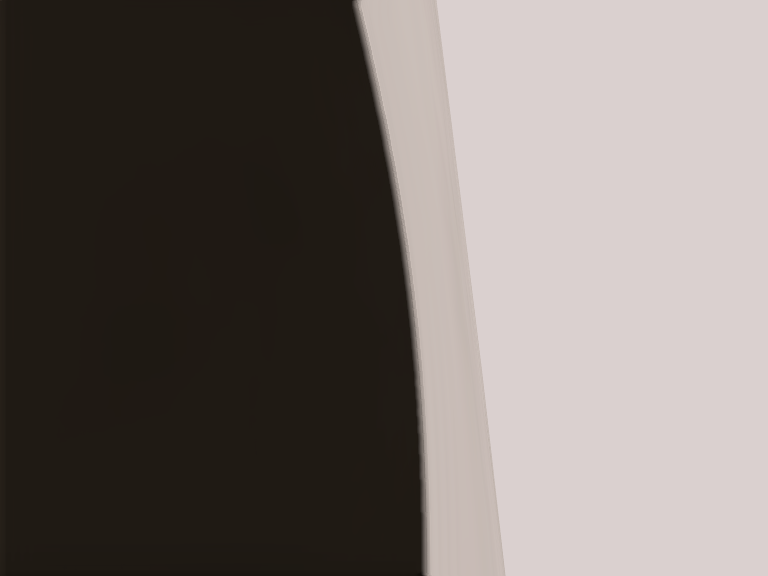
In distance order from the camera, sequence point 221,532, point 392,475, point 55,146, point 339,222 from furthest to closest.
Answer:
1. point 392,475
2. point 339,222
3. point 221,532
4. point 55,146

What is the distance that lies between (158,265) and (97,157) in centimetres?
2.2

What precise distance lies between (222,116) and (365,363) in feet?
0.451

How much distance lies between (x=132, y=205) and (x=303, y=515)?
0.106 meters

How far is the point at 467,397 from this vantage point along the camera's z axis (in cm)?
6.6

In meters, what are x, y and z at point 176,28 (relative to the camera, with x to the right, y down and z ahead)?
(-0.052, -0.065, 0.085)

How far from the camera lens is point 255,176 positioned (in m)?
0.111

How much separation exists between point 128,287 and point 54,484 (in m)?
0.033

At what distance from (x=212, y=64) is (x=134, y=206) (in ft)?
0.180

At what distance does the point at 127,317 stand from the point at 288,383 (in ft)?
0.194

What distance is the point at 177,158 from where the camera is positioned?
0.081m

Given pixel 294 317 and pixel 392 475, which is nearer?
pixel 294 317

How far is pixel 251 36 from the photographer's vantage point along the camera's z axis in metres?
0.118

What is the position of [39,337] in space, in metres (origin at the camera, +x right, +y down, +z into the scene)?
(-0.052, 0.007, 0.051)

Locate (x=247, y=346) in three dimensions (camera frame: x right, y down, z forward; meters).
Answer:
(-0.039, 0.017, 0.097)

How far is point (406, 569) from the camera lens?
0.223m

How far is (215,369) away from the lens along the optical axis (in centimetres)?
8.4

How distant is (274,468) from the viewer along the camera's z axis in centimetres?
10.2

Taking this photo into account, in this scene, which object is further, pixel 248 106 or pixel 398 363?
pixel 398 363

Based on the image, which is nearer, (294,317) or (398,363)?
(294,317)

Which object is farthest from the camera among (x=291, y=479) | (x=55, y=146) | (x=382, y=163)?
(x=382, y=163)

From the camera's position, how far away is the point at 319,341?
14.1 centimetres

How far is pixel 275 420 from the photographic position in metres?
0.105
